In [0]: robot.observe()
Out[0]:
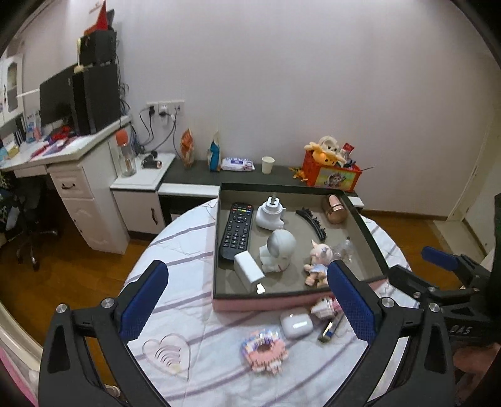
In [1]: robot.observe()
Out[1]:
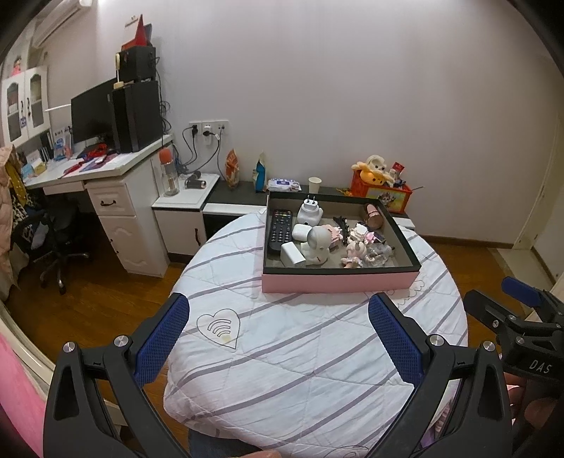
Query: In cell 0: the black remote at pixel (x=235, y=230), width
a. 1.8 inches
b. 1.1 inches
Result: a
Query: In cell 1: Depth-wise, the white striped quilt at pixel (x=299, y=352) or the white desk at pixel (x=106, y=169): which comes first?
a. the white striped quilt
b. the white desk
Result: a
